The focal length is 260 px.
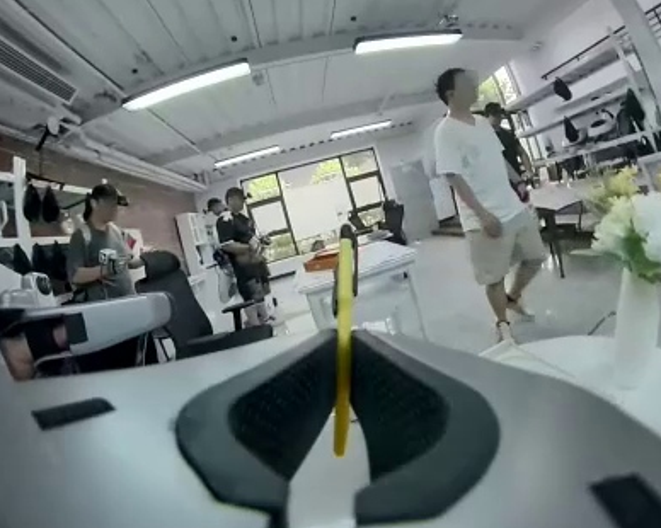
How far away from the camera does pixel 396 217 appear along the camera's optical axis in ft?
11.54

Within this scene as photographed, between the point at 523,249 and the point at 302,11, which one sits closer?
the point at 523,249

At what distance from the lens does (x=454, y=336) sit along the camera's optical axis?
1.80m

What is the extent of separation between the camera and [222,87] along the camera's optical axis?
94.43 inches

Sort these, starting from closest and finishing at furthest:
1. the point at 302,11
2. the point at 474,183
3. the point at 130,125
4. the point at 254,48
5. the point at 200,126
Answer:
1. the point at 474,183
2. the point at 302,11
3. the point at 254,48
4. the point at 130,125
5. the point at 200,126

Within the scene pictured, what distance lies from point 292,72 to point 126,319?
10.736 feet

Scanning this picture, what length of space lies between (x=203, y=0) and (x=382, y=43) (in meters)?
1.59

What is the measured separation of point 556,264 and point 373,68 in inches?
127.69

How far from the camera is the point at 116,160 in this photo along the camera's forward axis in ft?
8.54

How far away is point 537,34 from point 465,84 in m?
2.77

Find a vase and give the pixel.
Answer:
[634, 297]

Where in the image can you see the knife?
[343,331]

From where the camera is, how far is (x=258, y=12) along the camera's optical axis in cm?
143.3

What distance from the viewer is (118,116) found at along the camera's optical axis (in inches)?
87.06

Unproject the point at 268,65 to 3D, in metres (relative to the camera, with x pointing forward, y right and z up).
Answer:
(1.939, -0.634, 1.855)

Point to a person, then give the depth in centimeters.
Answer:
(482, 195), 114.8 centimeters

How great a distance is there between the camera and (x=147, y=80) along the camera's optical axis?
183.5 centimetres

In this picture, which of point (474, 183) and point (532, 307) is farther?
point (532, 307)

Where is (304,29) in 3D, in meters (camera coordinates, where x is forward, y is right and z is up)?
(1.770, -0.289, 2.175)

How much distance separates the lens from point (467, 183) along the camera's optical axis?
3.687 ft
